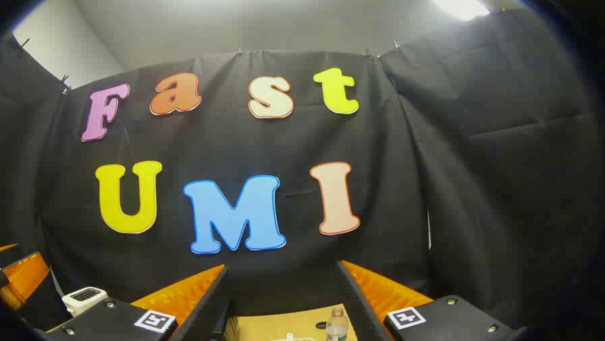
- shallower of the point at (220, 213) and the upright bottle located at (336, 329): the upright bottle located at (336, 329)
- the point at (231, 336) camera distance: 15.8 inches
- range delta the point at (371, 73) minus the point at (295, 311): 12.4 inches
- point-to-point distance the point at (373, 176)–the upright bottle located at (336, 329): 25.2 inches
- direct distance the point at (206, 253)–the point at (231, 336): 14.2 inches
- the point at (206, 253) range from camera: 26.2 inches
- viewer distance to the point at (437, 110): 29.0 inches
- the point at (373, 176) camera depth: 33.1 inches
